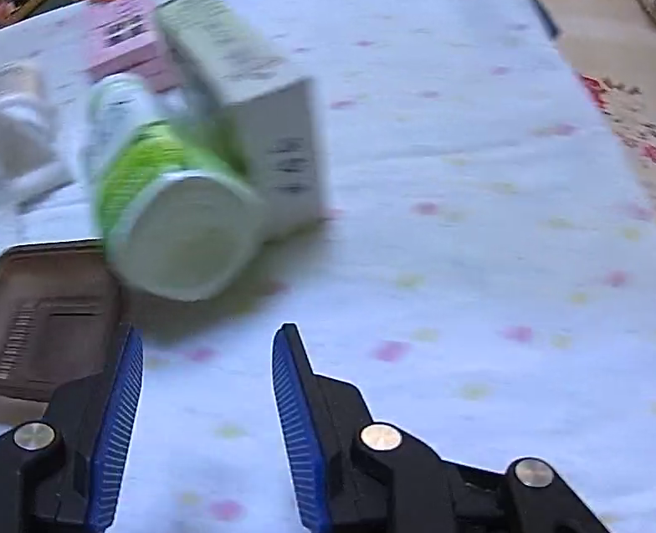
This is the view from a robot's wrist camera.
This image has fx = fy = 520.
Q1. Let me know the depth of the point at (320,31). Reply in plain English.
A1. Its depth is about 32.0cm.

Q2. whether the point at (40,38) is farther from the viewer than the point at (145,216)
Answer yes or no.
A2. yes

Q3. Compared with the point at (209,431), is the point at (345,293) closer to the camera? Answer yes or no.
A3. no

Q4. What's the depth to the point at (609,330)? Reply in plain English.
A4. The depth is 17.5cm.

Q5. what is distance of the point at (62,296) to the camera
Reply in plain English.
A5. It's roughly 18.6cm from the lens.

Q6. How distant is the point at (320,31) from the point at (345,293)? Reply in plain English.
A6. ~20.5cm

Q7. I want to know how far the point at (209,431) is from the point at (145,216). Reply in plain English.
A7. Best guess: 7.8cm.

Q8. Estimate how far the point at (609,330) lies from the point at (40,38) in the physical scene. Reply in plain English.
A8. Around 46.0cm, point to point.

